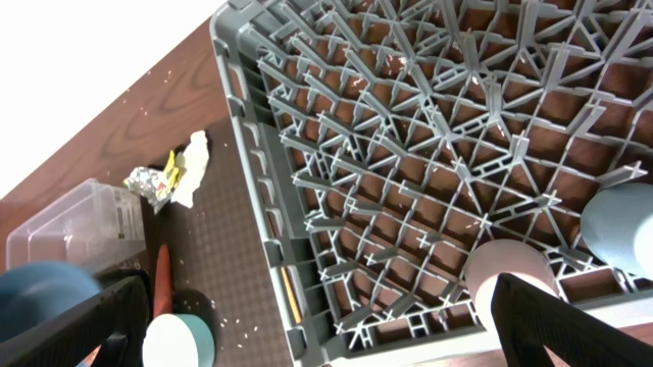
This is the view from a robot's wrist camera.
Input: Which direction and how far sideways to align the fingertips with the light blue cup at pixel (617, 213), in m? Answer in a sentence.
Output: Lining my fingers up with the light blue cup at pixel (617, 213) takes a sideways move of 0.22 meters to the right.
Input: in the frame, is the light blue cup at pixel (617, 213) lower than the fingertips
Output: No.
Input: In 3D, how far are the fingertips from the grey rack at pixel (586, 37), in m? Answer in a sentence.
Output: The gap from the gripper tips to the grey rack at pixel (586, 37) is around 0.38 meters.
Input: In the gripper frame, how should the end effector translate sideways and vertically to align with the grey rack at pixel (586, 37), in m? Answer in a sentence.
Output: Aligning the claw with the grey rack at pixel (586, 37) in the gripper frame takes 0.25 meters to the right and 0.07 meters up.
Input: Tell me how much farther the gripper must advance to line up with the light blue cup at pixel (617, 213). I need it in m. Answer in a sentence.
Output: The gripper's remaining advance to be level with the light blue cup at pixel (617, 213) is 0.14 meters.
